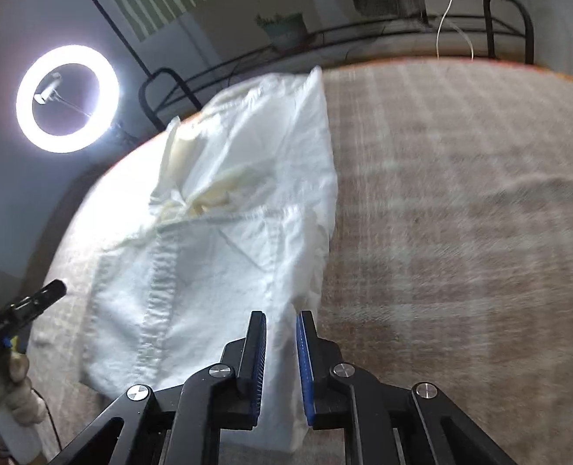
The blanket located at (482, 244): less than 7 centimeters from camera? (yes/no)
No.

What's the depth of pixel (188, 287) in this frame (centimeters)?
~18.8 centimeters.

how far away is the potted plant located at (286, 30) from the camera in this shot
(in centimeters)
~69.3 centimeters.

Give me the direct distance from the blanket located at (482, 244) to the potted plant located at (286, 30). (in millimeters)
~872 millimeters.

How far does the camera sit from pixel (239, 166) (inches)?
~9.8 inches.

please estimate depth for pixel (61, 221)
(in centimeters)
~151.1 centimeters.

